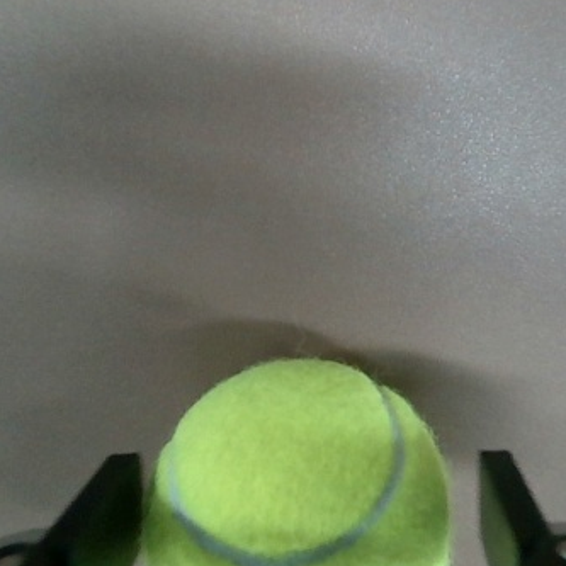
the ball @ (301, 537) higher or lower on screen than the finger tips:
Lower.
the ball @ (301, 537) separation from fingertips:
4.6 centimetres.
